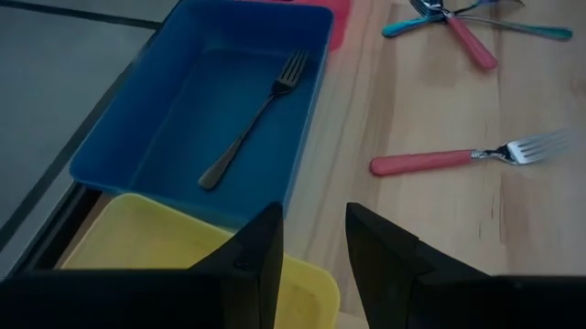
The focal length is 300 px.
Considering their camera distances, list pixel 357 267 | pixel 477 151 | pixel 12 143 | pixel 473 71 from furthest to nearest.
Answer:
pixel 12 143 > pixel 473 71 > pixel 477 151 > pixel 357 267

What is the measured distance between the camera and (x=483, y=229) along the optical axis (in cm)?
26.1

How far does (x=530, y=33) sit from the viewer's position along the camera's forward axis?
377 mm

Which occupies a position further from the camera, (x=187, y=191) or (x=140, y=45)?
(x=140, y=45)

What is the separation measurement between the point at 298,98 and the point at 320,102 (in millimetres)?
26

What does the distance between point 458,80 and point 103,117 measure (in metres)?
0.379

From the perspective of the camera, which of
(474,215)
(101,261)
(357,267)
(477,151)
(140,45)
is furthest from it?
(140,45)

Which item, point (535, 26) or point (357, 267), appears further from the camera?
point (535, 26)

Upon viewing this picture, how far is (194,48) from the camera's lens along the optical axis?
14.89 inches

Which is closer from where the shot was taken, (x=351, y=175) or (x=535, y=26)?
(x=351, y=175)

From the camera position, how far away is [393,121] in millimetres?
325

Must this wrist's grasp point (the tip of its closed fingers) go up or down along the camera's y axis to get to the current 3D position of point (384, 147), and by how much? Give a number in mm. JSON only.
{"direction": "up", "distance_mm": 40}

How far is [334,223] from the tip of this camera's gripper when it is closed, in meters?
0.169

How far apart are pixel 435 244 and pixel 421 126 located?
128 millimetres

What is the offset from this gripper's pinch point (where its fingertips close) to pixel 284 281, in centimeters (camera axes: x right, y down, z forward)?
(-1.9, 7.7, 13.9)

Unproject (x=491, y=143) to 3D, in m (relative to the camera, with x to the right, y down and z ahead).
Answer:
(0.202, -0.024, 0.303)

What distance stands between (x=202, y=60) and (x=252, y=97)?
0.098 m

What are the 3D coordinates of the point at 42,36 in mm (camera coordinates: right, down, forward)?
(-1603, -835, 1861)

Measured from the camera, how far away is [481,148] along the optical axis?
301 mm

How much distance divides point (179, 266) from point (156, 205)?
7.1 cm

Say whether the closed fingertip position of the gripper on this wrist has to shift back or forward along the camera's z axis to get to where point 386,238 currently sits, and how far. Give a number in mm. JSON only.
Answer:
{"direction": "back", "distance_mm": 32}

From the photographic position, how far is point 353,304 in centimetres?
23.9

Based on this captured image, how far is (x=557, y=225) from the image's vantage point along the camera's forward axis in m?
0.258

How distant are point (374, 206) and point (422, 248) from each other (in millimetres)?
212

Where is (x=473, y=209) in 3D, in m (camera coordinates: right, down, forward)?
(0.164, 0.039, 0.270)

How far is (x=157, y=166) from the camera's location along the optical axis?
313mm

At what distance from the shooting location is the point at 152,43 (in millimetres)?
324
